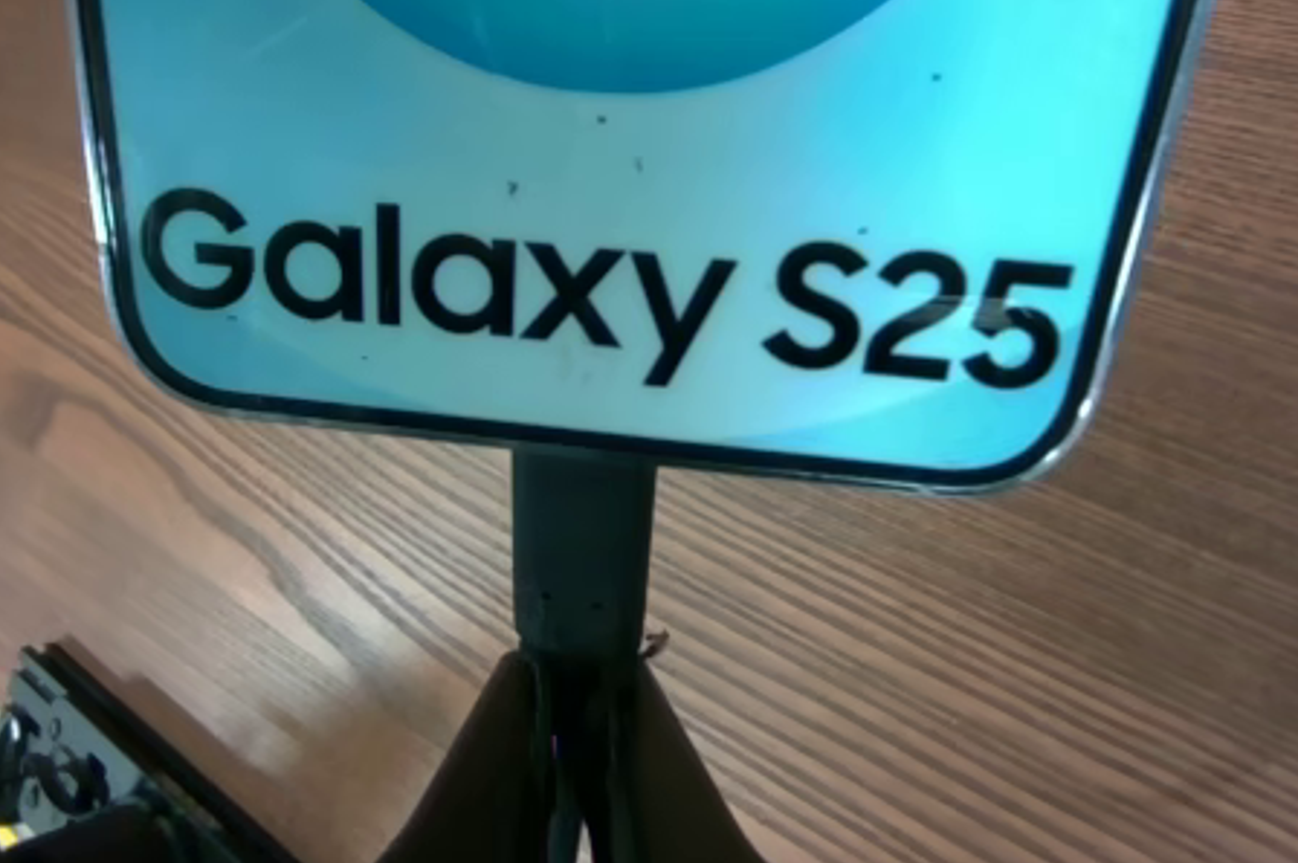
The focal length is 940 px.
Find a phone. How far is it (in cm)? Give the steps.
Pixel: (615, 123)
Edge pixels: (91, 162), (1160, 162)
Size in the image = 1160 - 91 = 1069 px
Real size: about 6.9 cm
Depth = focal length * real size / size in the image = 940 * 6.9 / 1069 = 6.1 cm
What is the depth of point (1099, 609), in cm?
27.5
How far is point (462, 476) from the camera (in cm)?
38.8
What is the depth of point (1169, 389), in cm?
27.3
